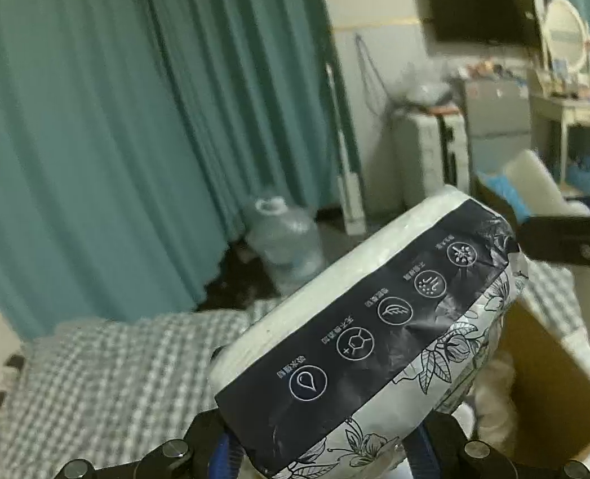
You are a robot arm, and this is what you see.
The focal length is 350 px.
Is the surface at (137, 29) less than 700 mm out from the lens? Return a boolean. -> false
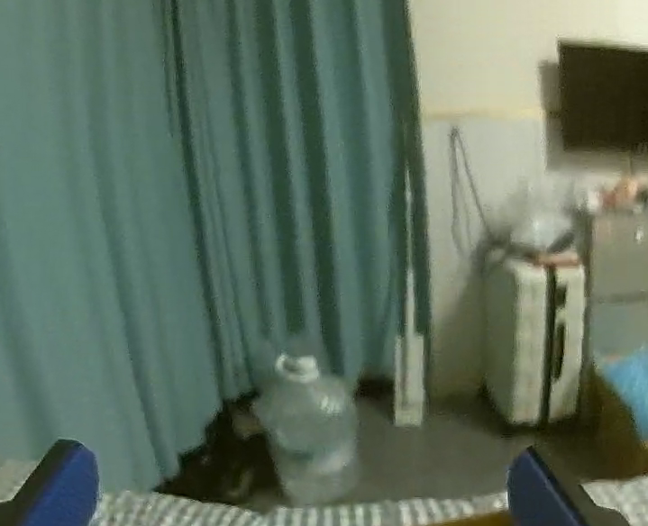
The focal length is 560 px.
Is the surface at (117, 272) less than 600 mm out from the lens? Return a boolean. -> false
